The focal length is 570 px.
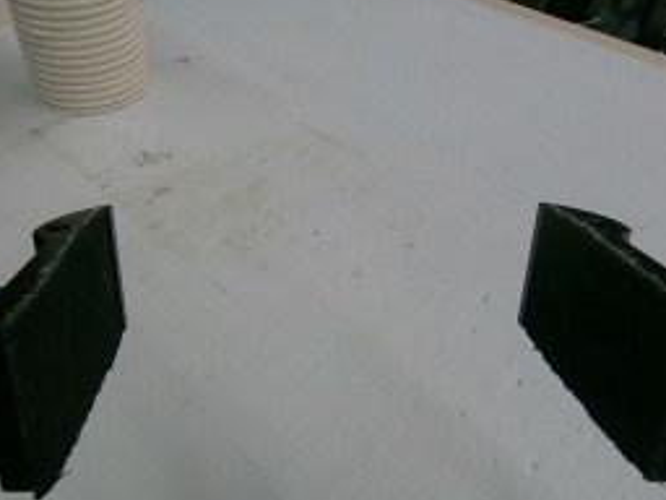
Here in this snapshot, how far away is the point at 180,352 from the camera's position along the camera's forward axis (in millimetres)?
217

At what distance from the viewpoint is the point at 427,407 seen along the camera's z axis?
0.691 ft

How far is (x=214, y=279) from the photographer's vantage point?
9.65 inches

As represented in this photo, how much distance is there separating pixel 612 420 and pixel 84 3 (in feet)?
1.027

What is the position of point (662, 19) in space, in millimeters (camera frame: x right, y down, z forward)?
(910, -641, 1688)

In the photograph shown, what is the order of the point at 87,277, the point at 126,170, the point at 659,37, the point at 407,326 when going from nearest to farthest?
the point at 87,277 → the point at 407,326 → the point at 126,170 → the point at 659,37

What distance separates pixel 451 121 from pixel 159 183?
0.179 m

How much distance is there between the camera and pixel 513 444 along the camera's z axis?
203mm

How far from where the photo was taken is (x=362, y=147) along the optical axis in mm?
327

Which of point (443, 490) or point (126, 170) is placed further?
point (126, 170)

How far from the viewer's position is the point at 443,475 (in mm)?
193

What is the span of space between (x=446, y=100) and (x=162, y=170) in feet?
0.609

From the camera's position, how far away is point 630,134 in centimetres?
35.8

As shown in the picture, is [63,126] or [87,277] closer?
[87,277]

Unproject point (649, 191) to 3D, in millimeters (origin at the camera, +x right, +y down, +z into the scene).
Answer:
(166, -31, 317)

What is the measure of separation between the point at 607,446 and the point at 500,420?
3.7 cm

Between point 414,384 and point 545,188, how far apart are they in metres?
0.150

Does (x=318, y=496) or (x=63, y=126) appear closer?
(x=318, y=496)

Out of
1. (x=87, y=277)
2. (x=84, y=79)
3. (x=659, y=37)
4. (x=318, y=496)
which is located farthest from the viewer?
(x=659, y=37)

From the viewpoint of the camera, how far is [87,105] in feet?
1.075

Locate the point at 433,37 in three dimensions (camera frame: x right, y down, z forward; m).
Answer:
(0.074, -0.158, 0.437)

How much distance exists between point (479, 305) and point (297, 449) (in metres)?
0.103

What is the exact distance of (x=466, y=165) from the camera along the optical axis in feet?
1.054
